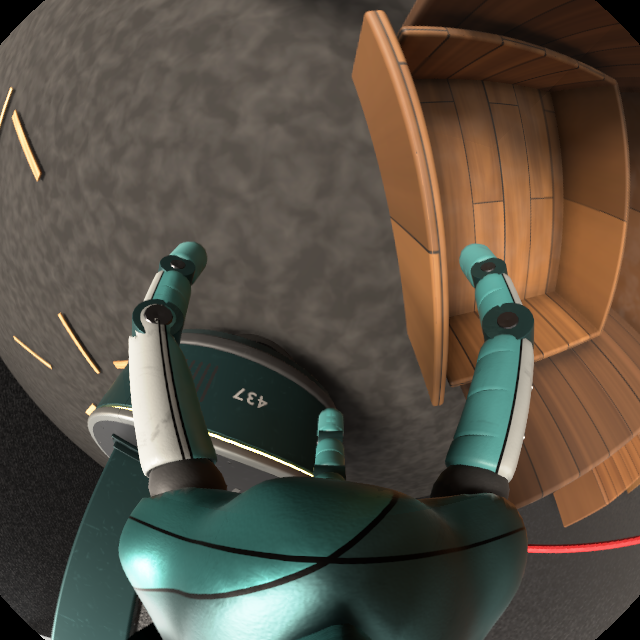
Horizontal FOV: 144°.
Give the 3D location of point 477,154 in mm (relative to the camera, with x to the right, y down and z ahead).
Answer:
(186, -196, 215)

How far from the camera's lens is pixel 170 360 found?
2.43 inches

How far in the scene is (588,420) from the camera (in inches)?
5.96

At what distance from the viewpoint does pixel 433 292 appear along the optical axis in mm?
177

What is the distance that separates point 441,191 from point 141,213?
1.506ft

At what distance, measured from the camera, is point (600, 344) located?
208 millimetres

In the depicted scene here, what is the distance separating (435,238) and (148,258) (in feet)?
1.501

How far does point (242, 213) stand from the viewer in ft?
1.122

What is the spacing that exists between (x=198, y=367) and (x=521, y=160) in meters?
0.525

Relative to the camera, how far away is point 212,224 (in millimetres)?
351

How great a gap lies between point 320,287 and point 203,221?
217 millimetres

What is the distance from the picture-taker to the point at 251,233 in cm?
35.9

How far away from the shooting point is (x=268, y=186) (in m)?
0.319

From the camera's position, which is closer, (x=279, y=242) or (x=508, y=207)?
(x=508, y=207)

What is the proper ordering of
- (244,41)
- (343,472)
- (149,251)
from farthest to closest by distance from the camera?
(149,251), (244,41), (343,472)

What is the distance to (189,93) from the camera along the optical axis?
0.758 feet

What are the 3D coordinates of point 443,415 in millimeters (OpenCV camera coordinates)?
(328, 253, 588)

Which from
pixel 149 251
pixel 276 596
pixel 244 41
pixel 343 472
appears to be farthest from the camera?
pixel 149 251

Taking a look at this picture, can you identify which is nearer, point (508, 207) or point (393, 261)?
point (508, 207)

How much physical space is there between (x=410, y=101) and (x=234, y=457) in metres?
0.359

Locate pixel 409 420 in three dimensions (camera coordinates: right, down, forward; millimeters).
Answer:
(233, 261, 599)

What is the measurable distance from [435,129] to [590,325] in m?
0.342

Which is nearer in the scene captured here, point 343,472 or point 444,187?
point 343,472
